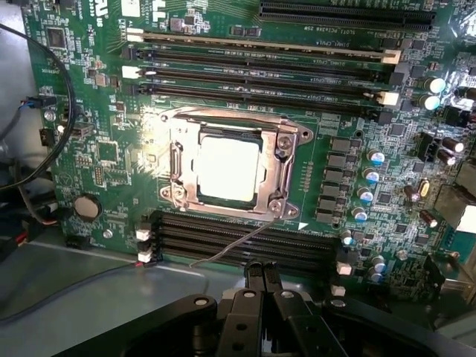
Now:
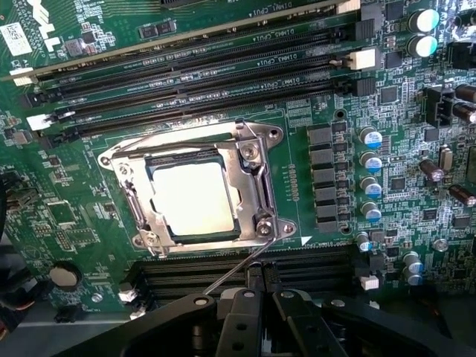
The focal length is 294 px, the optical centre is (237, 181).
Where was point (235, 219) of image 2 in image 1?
[255, 193]
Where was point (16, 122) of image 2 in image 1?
[101, 66]
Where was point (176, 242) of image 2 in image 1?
[199, 201]
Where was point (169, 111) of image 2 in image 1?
[233, 94]
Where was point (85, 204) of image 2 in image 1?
[131, 150]
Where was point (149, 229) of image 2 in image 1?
[181, 184]
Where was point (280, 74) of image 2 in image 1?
[325, 91]
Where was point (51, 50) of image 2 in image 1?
[155, 20]
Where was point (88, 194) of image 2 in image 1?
[138, 142]
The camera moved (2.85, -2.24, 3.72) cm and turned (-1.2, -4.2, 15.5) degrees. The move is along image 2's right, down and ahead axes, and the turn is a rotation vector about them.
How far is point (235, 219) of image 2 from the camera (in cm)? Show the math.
In image 1: (255, 193)
Lens distortion: small
Without the rotation = (255, 193) rotated by (1.2, 4.2, -15.5) degrees = (278, 179)
Shift in x = 278 − 235 = 43 px
Pixels from centre = 278 − 237 = 41 px
Depth = (focal length × move right − pixels from centre × move ahead) / shift = (294 × 2.85 − 41 × 3.72) / 43 = (837.9 − 152.52) / 43 = 685.38 / 43 = 15.9 cm
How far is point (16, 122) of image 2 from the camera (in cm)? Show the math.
In image 1: (101, 66)
Lens distortion: small
Without the rotation = (101, 66) rotated by (1.2, 4.2, -15.5) degrees = (100, 100)
Shift in x = 100 − 16 = 84 px
Pixels from centre = 100 − 237 = -137 px
Depth = (focal length × move right − pixels from centre × move ahead) / shift = (294 × 2.85 − (-137) × 3.72) / 84 = (837.9 − (-509.64)) / 84 = 1347.54 / 84 = 16.0 cm
